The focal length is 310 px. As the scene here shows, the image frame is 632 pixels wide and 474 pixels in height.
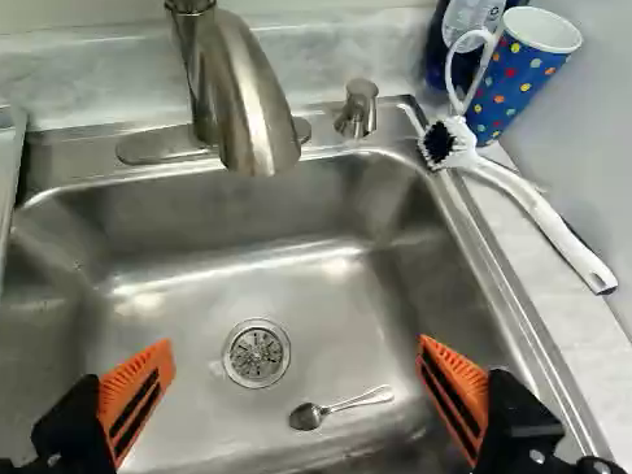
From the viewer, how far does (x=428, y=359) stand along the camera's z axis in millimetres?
163

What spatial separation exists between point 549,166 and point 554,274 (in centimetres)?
14.5

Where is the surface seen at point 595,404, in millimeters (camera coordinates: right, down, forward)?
(282, 170, 312)

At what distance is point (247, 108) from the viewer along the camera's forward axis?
18.5 centimetres

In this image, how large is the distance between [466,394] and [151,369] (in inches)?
5.76

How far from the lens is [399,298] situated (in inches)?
20.95

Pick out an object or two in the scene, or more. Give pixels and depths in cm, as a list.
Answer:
- faucet (240,90): 18.6 cm
- spoon (309,414): 44.8 cm
- drain (256,352): 49.3 cm
- sink (358,300): 55.6 cm
- mug (521,72): 38.2 cm

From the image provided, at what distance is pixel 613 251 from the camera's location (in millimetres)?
370

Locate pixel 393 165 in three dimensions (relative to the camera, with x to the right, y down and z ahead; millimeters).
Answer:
(108, -98, 461)

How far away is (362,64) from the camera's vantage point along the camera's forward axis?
491mm

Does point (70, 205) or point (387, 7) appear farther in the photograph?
point (387, 7)

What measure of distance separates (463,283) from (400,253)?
0.142m

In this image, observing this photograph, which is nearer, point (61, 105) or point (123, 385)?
point (123, 385)

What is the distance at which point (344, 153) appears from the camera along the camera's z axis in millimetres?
451

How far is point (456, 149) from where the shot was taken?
0.414m

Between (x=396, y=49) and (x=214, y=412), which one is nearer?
(x=214, y=412)

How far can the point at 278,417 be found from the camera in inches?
17.46

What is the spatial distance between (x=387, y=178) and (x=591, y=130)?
0.755ft
